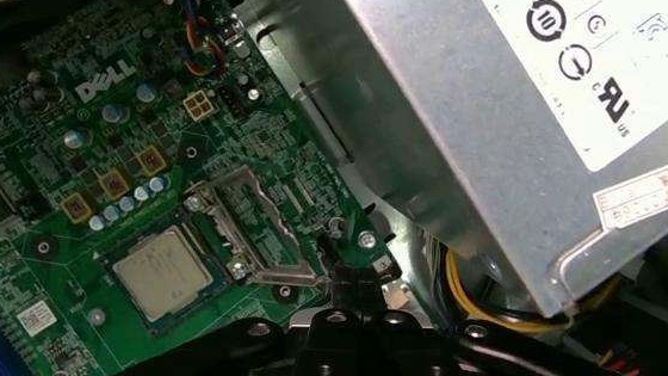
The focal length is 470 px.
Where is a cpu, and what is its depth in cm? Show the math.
Pixel: (162, 272)
Edge pixels: (142, 240), (186, 305)
Size in pixels = sqrt((186 - 142)**2 + (305 - 240)**2) = 78 px
Actual size ~ 3.4 cm
Depth = focal length * actual size / size in pixels = 470 * 3.4 / 78 = 20.5 cm
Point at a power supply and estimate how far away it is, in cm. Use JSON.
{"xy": [490, 57], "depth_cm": 7.4}
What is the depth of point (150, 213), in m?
0.207
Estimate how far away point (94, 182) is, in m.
0.205
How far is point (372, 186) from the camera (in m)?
0.222
